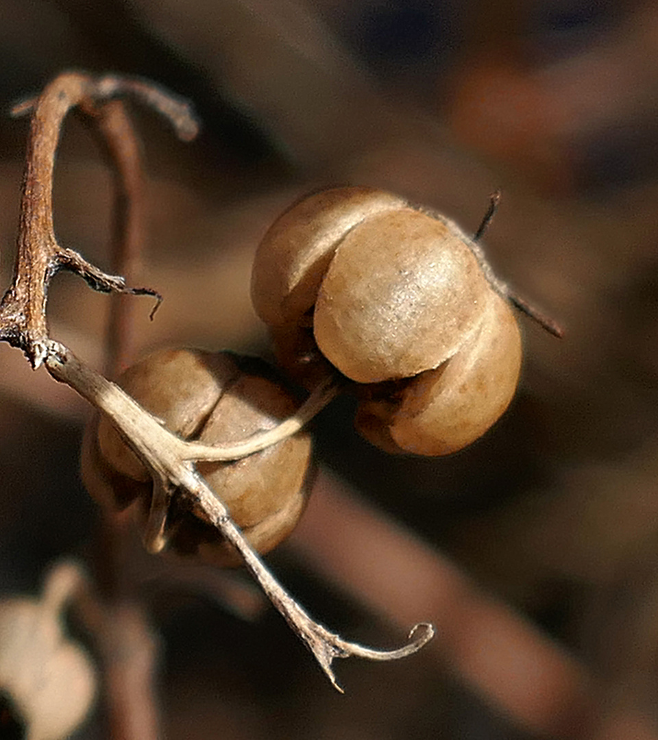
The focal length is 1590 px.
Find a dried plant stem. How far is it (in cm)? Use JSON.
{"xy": [210, 502], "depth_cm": 4.4}
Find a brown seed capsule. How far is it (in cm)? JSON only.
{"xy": [389, 316], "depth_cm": 4.6}
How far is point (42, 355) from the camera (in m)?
0.043
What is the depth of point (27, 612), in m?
0.063
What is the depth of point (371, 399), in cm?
4.9
